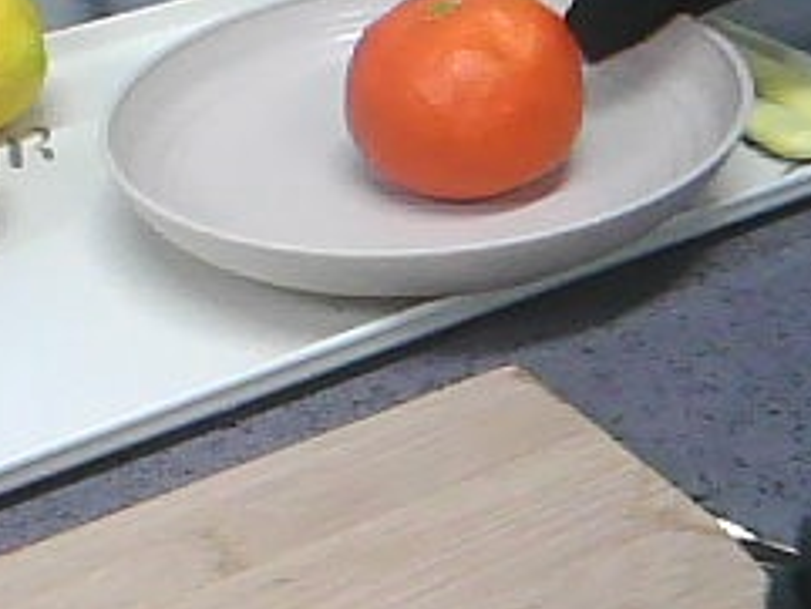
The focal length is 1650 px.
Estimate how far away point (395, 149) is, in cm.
48.8
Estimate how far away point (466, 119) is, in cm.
48.2
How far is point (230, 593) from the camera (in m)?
0.353
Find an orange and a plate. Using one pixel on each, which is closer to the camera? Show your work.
Orange: pixel (466, 82), depth ≈ 48.2 cm
Plate: pixel (233, 159), depth ≈ 56.8 cm
Depths: 48.2 < 56.8
Answer: orange
